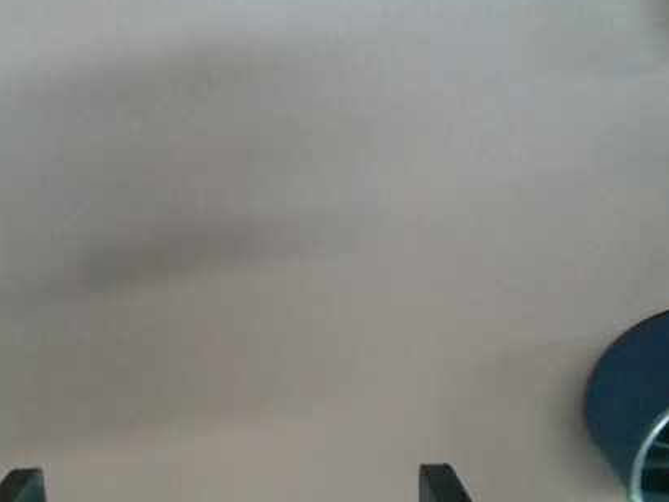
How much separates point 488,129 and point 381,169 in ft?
0.24

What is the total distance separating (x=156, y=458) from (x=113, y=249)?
189 millimetres

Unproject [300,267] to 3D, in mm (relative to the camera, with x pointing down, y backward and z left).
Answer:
(12, -456, 25)

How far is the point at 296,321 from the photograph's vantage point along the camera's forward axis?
0.47 meters

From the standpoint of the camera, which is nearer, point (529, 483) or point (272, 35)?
point (272, 35)

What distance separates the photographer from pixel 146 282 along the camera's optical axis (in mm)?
451

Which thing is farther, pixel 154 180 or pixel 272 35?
pixel 154 180

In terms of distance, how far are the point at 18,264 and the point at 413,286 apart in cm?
28.7

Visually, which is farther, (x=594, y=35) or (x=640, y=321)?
(x=640, y=321)

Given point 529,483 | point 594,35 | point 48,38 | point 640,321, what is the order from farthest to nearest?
point 529,483, point 640,321, point 594,35, point 48,38

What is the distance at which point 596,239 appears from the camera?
1.533 feet

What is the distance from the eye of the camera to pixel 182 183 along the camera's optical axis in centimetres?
42.5

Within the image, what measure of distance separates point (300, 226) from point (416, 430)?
202mm

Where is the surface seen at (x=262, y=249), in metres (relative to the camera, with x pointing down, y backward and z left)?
(-0.001, -0.448, 0.052)

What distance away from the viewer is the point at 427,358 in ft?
1.63

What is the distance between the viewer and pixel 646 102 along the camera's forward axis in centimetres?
43.1

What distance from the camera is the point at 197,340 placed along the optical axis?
47.3cm

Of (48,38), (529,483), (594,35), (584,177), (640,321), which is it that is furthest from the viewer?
(529,483)

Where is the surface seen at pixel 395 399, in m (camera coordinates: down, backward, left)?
(0.118, -0.508, -0.047)

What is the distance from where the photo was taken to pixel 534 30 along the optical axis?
0.41 m

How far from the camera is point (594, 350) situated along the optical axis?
50.5 cm

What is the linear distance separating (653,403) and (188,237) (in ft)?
1.10

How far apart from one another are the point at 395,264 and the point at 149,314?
184 millimetres
